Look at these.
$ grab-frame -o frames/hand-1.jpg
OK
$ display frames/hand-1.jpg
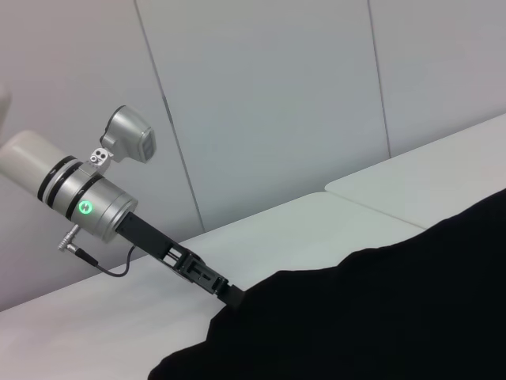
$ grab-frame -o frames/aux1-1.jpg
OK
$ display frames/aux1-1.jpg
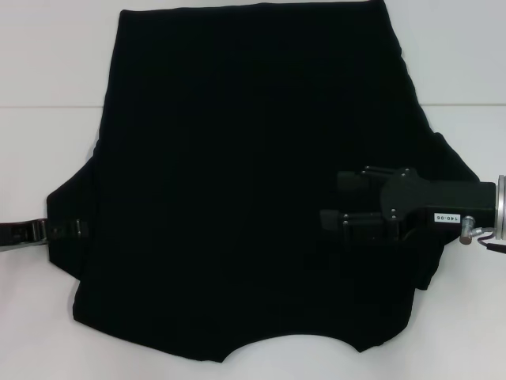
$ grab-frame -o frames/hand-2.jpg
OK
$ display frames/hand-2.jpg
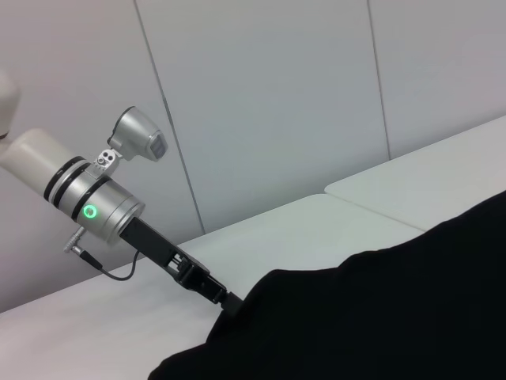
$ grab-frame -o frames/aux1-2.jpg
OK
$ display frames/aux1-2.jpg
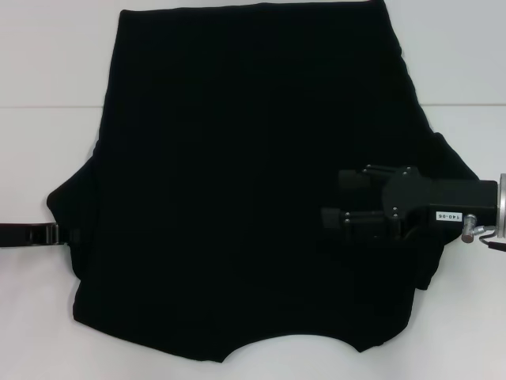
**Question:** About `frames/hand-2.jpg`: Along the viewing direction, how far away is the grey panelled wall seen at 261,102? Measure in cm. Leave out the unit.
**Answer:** 81.7

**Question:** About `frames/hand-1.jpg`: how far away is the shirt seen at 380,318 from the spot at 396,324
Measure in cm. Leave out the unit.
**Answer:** 1.9

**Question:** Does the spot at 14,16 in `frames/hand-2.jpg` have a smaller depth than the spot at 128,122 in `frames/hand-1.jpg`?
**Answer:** no

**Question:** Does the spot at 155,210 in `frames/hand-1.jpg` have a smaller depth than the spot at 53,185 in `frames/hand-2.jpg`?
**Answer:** no

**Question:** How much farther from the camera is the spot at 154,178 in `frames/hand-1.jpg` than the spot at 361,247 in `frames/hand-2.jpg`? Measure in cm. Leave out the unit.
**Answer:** 18.9

